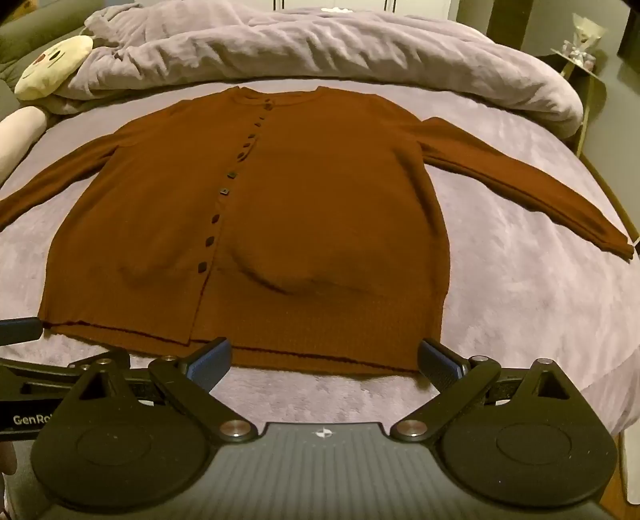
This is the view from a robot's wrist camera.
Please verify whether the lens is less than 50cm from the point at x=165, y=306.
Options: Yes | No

Yes

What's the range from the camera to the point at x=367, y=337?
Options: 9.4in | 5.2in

9.4in

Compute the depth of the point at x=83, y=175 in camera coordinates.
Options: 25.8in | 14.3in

14.3in

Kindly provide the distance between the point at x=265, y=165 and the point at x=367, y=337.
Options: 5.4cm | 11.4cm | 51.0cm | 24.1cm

24.1cm

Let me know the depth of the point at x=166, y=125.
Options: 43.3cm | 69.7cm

43.3cm

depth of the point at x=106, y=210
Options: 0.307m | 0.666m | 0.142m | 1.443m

0.307m

